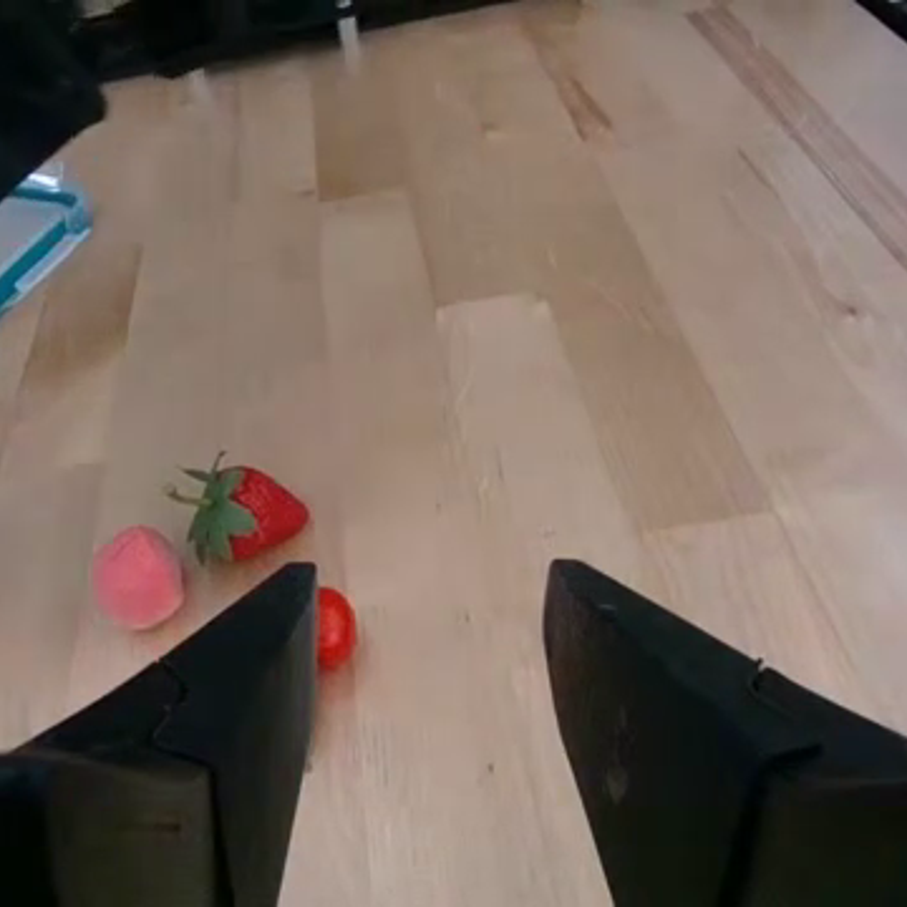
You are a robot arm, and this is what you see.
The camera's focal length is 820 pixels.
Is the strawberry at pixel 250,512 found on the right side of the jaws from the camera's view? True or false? false
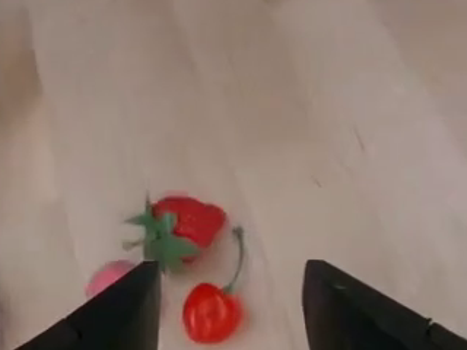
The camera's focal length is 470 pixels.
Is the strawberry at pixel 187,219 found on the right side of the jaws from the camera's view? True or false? false
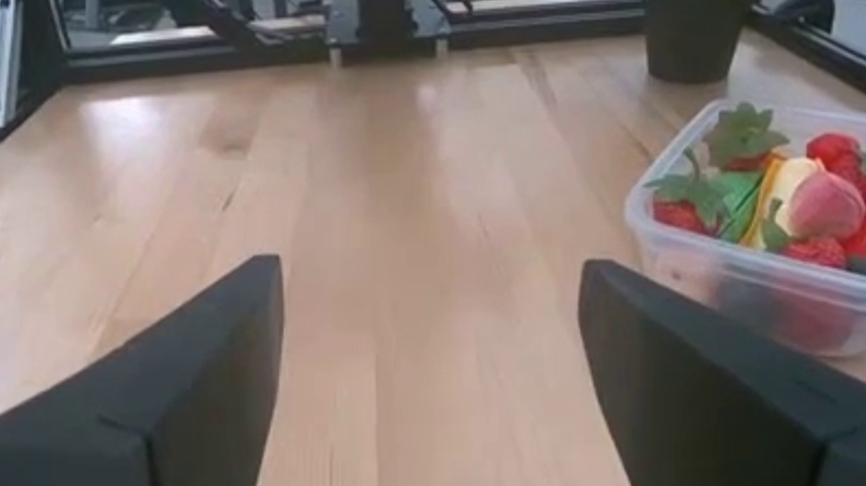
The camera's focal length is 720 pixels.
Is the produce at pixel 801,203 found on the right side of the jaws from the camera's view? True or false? true
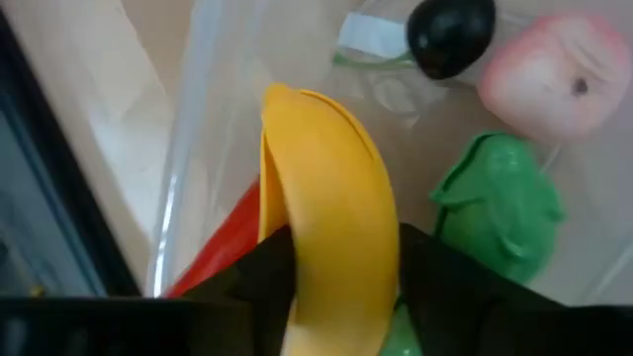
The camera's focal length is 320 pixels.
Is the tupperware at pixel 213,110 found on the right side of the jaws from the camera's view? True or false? false
